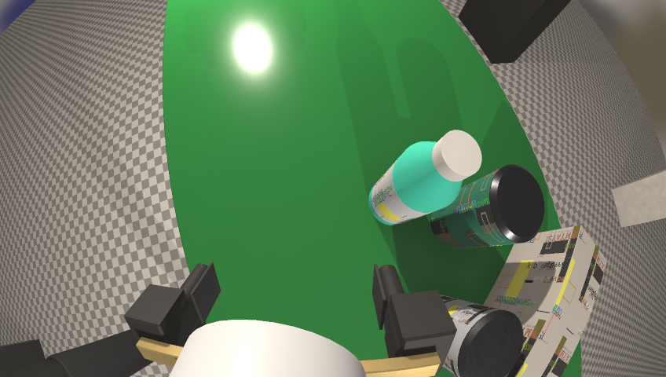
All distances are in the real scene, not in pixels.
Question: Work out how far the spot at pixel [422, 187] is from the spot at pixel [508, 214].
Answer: 77 millimeters

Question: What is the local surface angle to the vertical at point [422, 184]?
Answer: 25 deg

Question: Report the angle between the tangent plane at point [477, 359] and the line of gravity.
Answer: 90 deg

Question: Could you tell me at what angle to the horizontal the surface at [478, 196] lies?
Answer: 90 deg

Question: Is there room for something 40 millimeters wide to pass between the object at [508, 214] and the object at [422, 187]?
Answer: no

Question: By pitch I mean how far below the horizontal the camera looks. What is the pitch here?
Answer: 75 deg

